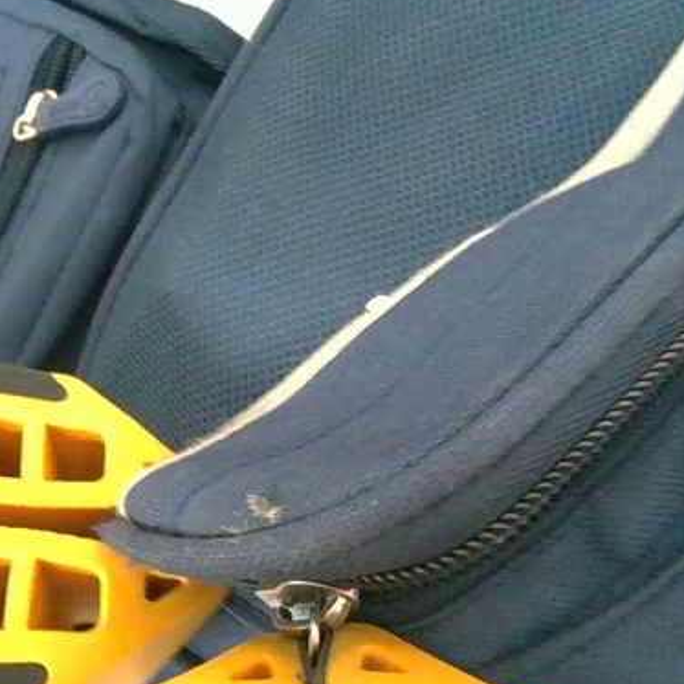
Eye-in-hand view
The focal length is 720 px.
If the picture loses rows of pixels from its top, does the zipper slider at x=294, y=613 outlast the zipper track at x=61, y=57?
yes

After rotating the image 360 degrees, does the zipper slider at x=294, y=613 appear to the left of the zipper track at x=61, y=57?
no

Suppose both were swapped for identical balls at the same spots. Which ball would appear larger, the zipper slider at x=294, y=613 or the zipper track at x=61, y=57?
the zipper slider

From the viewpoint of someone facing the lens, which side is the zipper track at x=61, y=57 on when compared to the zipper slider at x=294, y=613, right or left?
right

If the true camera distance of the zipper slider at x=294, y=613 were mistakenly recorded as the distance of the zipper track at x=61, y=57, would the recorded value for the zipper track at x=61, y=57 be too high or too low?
too low

